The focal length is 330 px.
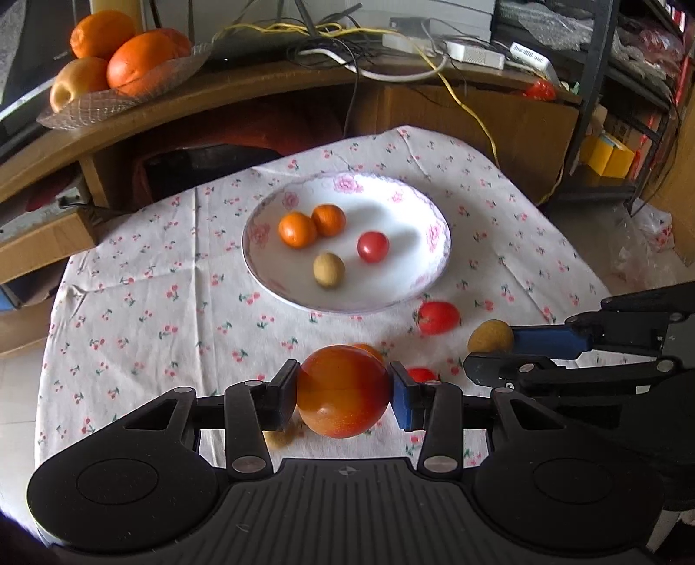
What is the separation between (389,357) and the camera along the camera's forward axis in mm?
241

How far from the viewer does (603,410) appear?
0.076 meters

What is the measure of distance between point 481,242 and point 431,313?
12.8 centimetres

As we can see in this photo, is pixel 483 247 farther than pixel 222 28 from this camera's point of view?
No

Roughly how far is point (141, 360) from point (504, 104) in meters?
0.604

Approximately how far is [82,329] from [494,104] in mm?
635

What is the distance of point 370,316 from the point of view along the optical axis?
0.265 meters

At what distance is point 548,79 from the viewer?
510 millimetres

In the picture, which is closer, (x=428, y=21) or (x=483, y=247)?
(x=483, y=247)

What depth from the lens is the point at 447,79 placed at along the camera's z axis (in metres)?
0.393

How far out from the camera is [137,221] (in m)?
0.341

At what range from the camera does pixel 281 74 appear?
30.9cm

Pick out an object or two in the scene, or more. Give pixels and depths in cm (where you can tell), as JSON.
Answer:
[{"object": "cherry tomato", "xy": [372, 247], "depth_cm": 27.8}, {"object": "white flowered plate", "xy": [390, 300]}, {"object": "wooden shelf", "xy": [259, 82], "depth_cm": 30.5}, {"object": "apple", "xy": [117, 64], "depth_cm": 21.2}, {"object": "large orange-red fruit", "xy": [342, 390], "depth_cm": 12.4}, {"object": "flowered tablecloth", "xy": [151, 305], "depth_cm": 26.6}]

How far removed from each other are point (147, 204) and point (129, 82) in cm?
19.2

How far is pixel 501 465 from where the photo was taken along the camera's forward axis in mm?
56

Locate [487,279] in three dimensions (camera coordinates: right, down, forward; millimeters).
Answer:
(133, -13, 287)

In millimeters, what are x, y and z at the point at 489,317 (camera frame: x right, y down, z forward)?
(123, 20, 262)

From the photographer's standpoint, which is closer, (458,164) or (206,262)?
(206,262)
